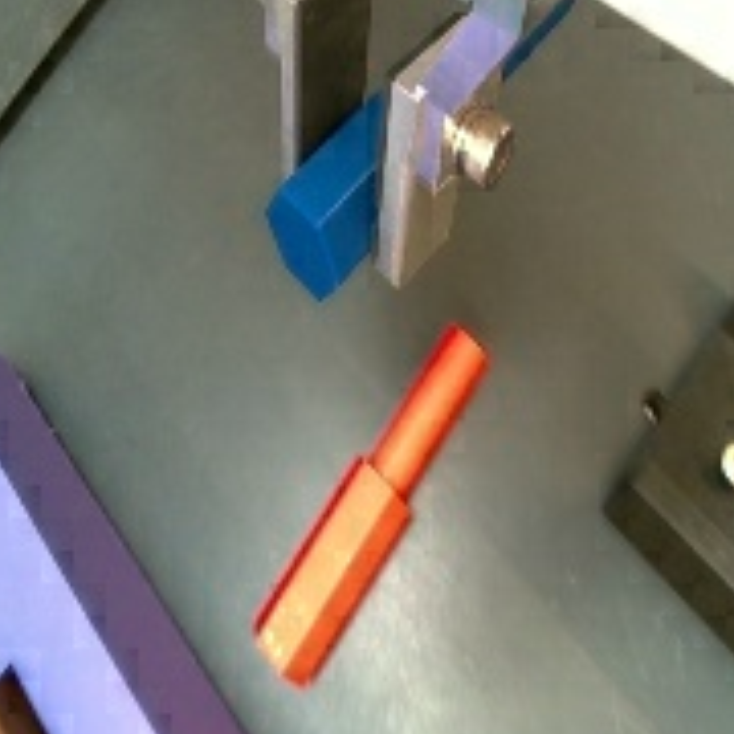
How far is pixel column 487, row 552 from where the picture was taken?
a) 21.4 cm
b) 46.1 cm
a) 21.4 cm
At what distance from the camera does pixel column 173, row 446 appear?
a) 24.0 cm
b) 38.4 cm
a) 24.0 cm
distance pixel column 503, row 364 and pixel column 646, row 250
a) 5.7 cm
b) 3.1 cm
a) 5.7 cm
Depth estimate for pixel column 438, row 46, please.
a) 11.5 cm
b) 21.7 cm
a) 11.5 cm
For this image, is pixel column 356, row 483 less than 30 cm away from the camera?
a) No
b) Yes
b) Yes
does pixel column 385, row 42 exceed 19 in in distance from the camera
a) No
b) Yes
a) No
